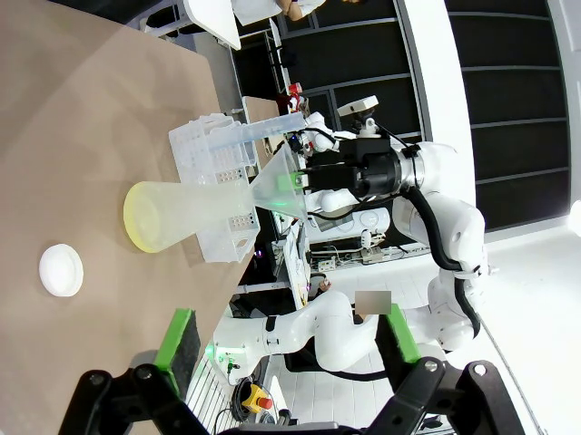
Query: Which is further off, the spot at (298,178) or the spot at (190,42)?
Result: the spot at (190,42)
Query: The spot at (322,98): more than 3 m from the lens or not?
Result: yes
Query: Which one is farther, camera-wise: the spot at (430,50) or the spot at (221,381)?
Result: the spot at (430,50)
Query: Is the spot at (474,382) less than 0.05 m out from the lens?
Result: no
